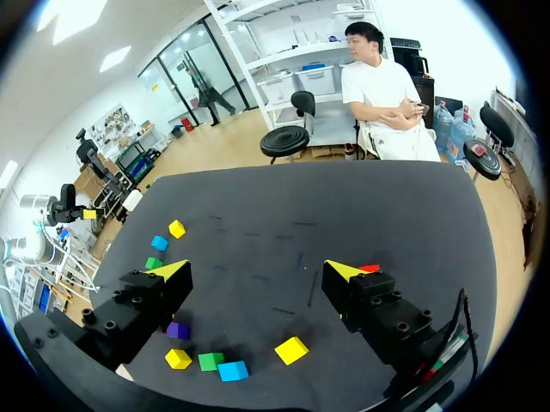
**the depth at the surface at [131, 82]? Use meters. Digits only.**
3.16

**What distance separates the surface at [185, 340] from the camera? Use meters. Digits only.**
0.24

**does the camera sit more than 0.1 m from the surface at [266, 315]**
yes

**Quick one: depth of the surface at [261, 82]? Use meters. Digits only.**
1.22

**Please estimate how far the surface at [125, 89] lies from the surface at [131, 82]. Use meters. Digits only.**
0.27

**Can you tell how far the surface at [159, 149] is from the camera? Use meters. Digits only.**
4.15

